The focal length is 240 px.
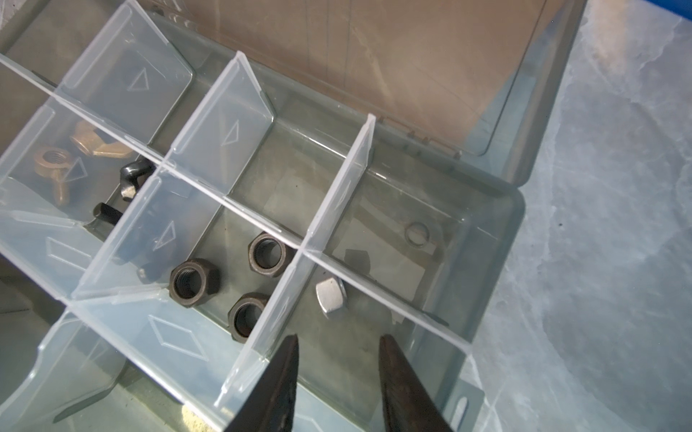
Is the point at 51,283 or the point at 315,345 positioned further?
the point at 315,345

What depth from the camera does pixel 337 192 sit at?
0.104 meters

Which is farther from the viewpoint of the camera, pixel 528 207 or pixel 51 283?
pixel 528 207

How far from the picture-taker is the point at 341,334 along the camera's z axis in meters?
0.141

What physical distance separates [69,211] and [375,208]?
0.617ft

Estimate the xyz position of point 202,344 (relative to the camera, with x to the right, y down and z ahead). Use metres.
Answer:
(-0.067, 0.063, 0.120)

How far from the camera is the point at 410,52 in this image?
0.177m

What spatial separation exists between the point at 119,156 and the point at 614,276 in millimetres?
312

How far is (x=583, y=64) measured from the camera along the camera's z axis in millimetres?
167

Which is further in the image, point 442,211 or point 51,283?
point 442,211

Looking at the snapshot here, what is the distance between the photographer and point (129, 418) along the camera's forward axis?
0.143 m

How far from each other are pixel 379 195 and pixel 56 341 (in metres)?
0.164

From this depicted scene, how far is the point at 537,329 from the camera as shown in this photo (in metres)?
0.137

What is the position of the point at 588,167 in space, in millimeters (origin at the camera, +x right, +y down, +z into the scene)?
(158, -24, 153)

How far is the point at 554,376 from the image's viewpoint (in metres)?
0.132

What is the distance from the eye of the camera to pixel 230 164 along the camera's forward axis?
150 millimetres

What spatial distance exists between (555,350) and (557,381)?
1.4 cm

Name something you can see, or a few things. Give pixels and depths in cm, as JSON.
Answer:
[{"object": "black wing nut", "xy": [133, 175], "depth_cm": 15.6}]
